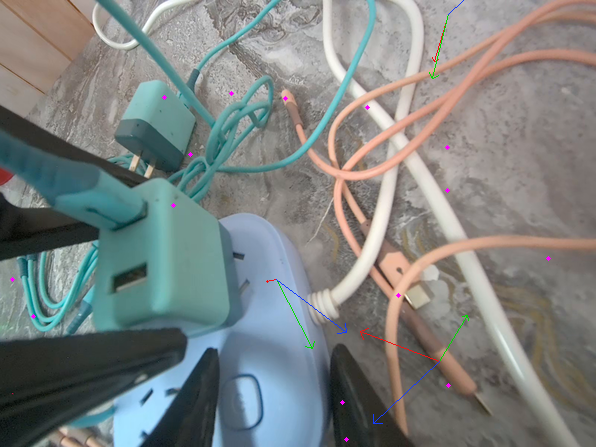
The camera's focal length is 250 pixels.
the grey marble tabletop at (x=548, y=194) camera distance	11.0 cm
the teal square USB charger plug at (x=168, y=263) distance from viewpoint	6.2 cm
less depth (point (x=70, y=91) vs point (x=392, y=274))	point (x=392, y=274)
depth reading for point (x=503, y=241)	9.0 cm
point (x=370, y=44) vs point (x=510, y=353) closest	point (x=510, y=353)
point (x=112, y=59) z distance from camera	27.6 cm
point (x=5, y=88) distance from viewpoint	34.0 cm
